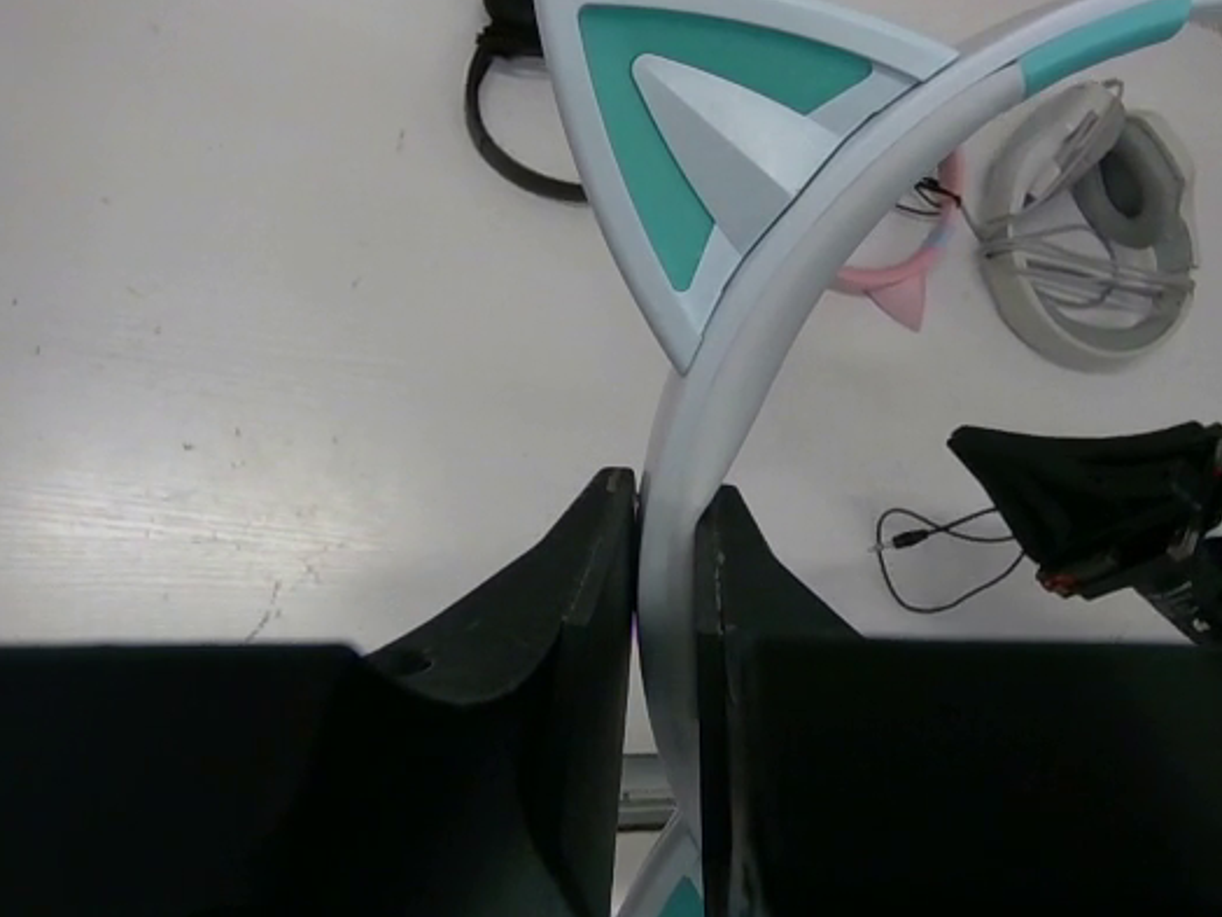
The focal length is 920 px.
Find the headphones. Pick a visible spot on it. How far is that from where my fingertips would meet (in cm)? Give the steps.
Where the fingertips would meet: pixel (667, 493), depth: about 14.9 cm
Headphones: pixel (1080, 148), depth: about 69.5 cm
Forward = object depth - fingertip depth = 69.5 - 14.9 = 54.6 cm
Right of the fingertips: about 29.3 cm
Down from the fingertips: about -20.2 cm
Total distance = sqrt(forward^2 + right^2 + down^2) = sqrt(54.6^2 + 29.3^2 + (-20.2)^2) = 65.2 cm
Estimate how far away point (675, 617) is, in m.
0.126
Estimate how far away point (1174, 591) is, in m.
0.435
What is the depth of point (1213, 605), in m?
0.430
